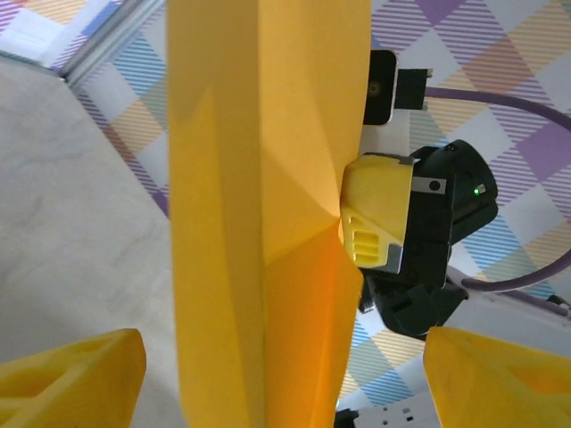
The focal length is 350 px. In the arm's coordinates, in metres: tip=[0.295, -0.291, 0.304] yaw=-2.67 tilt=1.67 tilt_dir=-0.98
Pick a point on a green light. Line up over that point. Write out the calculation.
Green light: pixel (476, 190)
Spot straight below the gripper: below the image
Offset right in the image ≈ 0.089 m
Offset up in the image ≈ 0.169 m
Image right, in the arm's axes = (cos(yaw), sin(yaw)) = (cos(-2.67), sin(-2.67)) = (-0.891, -0.454)
Image up, in the arm's axes = (-sin(yaw), cos(yaw)) = (0.454, -0.891)
Move = offset right · image right + offset up · image up = 0.089 · (-0.891, -0.454) + 0.169 · (0.454, -0.891) = (-0.003, -0.191) m
Goal = tip + move = (0.295, -0.291) + (-0.003, -0.191) = (0.292, -0.482) m
Length of the move = √((-0.003)² + (-0.191)²) = 0.191 m
Lined up before the move (within 0.02 m)? 0.191 ≥ 0.02, so no
